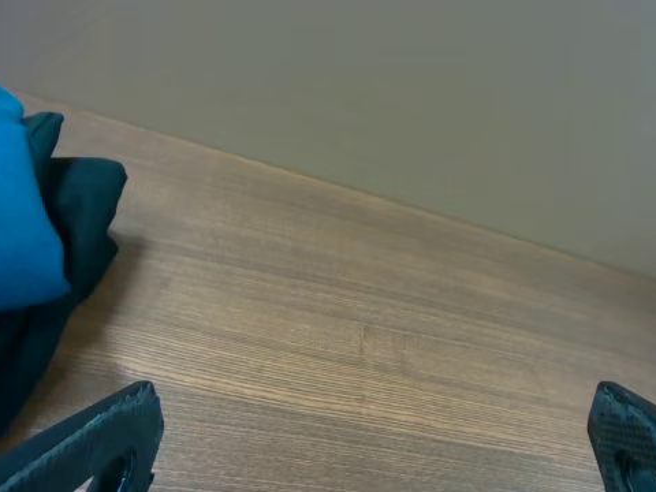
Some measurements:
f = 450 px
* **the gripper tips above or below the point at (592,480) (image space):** Above
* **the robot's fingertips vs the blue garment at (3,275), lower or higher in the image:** Lower
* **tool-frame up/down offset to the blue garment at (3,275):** 1.1 in down
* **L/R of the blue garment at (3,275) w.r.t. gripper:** Left
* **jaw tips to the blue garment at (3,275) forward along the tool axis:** 4.1 in
